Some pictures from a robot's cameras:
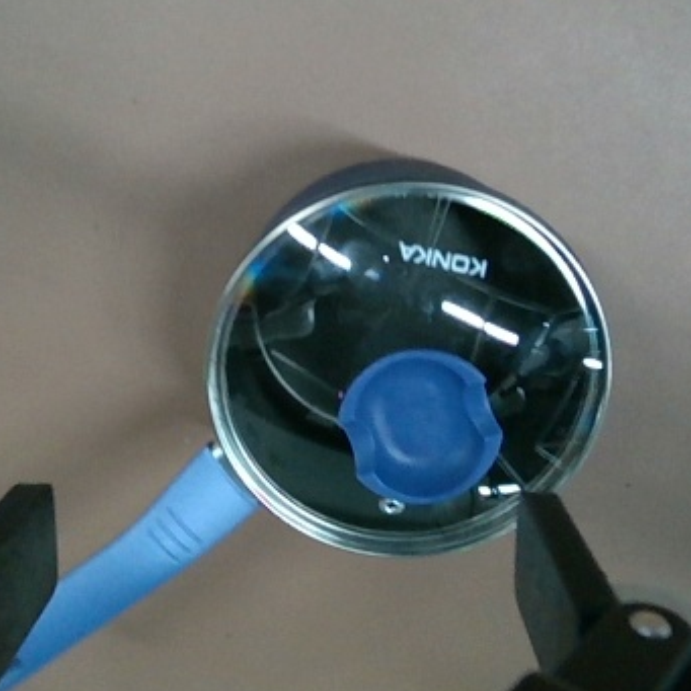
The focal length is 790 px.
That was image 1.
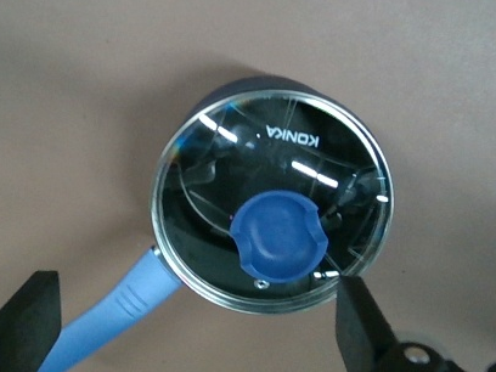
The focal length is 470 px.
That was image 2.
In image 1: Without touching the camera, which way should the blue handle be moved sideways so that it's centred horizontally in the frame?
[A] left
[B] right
[B] right
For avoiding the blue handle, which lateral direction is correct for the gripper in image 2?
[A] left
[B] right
[B] right
